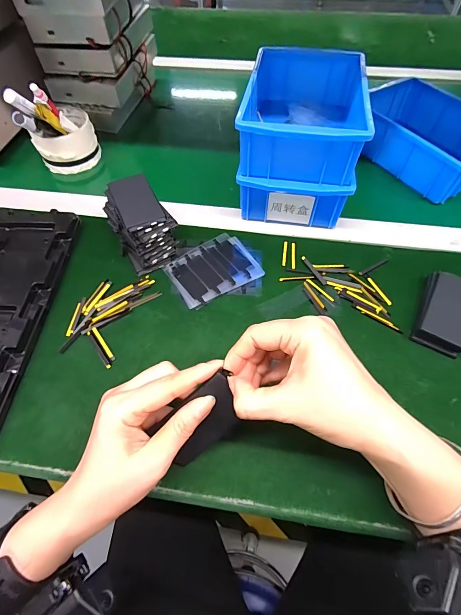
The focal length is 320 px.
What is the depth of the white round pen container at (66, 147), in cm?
47.7
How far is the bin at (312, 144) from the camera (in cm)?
38.9
